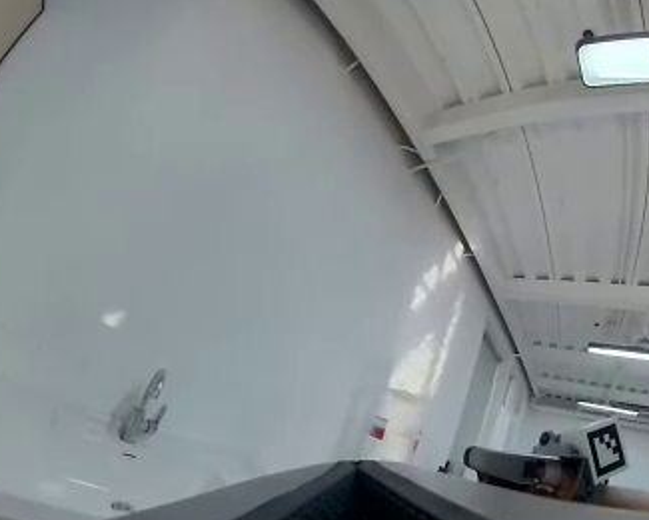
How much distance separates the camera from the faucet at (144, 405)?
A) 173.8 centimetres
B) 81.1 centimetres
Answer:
B
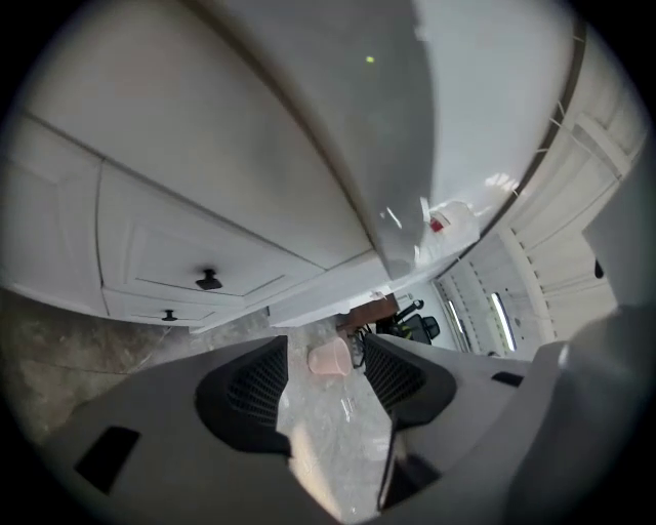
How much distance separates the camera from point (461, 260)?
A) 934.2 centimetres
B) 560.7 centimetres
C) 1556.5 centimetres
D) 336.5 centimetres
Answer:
D
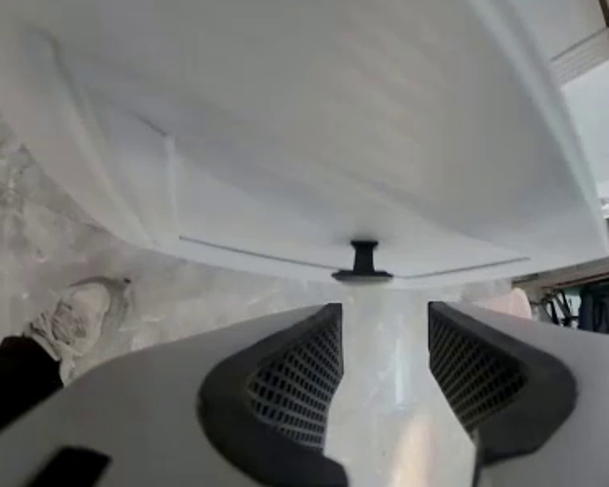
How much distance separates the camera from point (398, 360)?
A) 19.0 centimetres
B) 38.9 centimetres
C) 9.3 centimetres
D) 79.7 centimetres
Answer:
D
